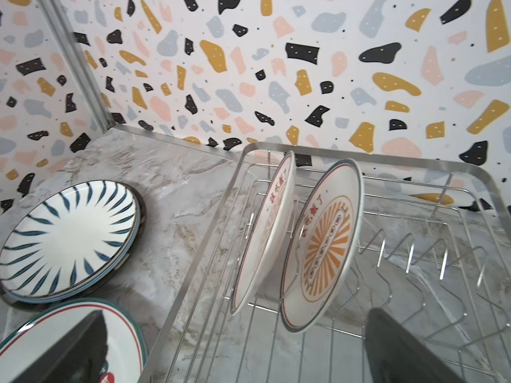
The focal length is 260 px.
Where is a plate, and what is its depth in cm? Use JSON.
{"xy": [328, 226], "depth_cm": 30.8}
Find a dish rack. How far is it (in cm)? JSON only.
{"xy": [217, 372], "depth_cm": 29.7}
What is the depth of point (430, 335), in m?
0.30
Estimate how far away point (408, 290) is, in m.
0.34
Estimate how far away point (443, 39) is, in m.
0.33
